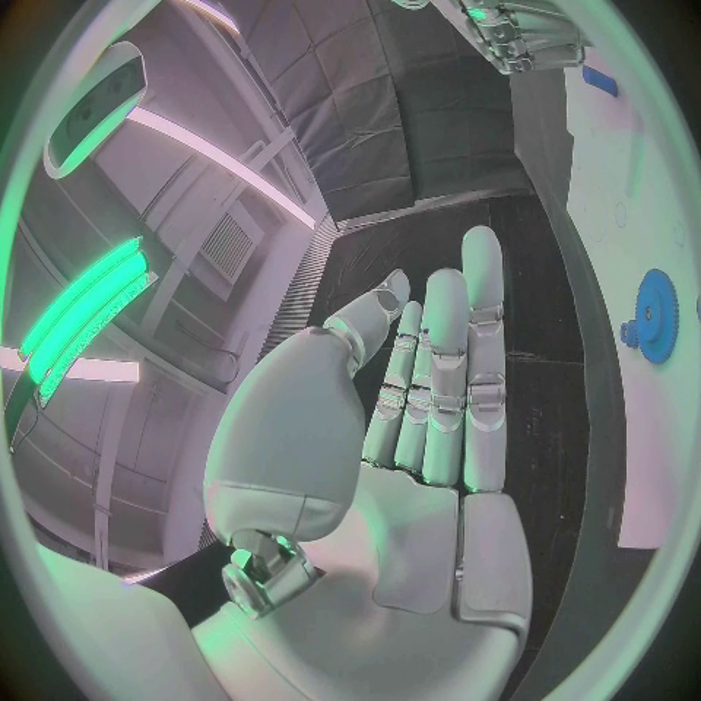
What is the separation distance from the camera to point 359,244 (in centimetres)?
121.8

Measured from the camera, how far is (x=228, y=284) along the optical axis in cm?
158.6

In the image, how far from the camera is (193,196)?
1.157m

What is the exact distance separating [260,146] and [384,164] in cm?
200.0

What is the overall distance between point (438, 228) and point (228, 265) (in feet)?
5.774

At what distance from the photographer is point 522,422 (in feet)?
1.675

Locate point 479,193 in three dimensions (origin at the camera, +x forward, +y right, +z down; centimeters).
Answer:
(88.3, 74.0, -74.9)

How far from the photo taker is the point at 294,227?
1.965 metres

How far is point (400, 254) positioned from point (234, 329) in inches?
58.43

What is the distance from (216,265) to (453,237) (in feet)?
6.114

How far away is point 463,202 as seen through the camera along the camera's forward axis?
36.49 inches

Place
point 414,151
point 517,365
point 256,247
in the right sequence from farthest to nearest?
point 256,247 → point 414,151 → point 517,365

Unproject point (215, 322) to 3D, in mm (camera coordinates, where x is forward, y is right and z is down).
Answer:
(1496, -1229, -215)

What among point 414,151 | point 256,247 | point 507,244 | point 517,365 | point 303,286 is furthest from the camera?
point 256,247

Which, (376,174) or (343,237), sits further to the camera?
(343,237)

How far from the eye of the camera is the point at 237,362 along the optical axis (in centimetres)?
134.7

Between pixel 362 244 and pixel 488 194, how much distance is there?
0.820 m

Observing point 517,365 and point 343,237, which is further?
point 343,237

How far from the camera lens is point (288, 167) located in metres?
2.035

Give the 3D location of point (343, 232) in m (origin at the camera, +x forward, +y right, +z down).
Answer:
(1.388, -0.076, -0.720)

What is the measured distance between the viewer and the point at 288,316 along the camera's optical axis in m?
1.267

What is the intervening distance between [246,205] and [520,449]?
8.279ft
